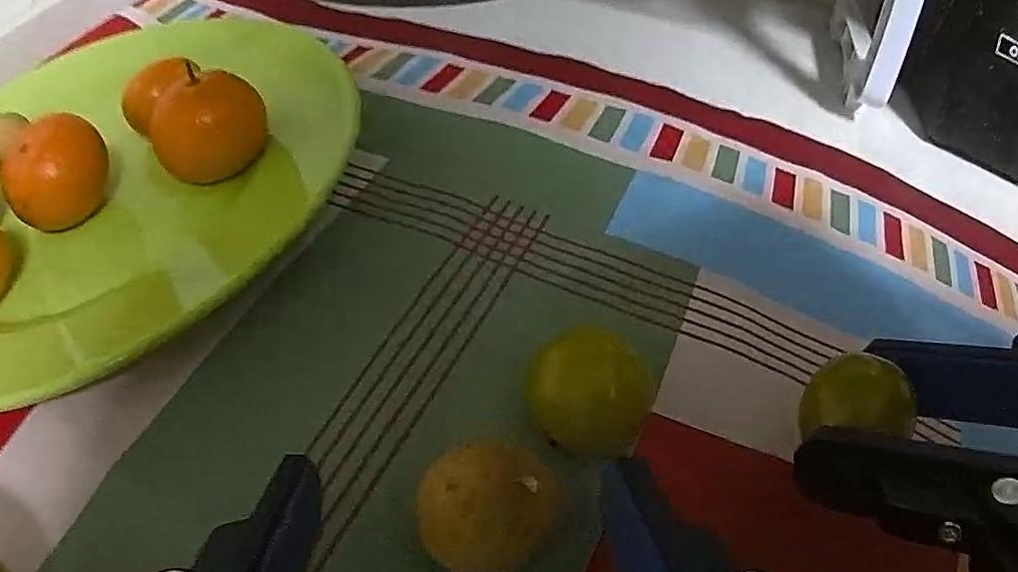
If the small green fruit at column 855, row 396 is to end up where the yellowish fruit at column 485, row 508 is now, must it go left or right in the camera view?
left

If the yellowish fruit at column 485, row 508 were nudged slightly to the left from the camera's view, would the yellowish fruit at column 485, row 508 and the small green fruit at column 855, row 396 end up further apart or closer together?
further apart

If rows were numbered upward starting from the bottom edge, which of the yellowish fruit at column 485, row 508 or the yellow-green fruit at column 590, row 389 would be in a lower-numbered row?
the yellowish fruit

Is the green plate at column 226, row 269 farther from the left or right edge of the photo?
right

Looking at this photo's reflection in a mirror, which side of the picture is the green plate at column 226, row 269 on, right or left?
right

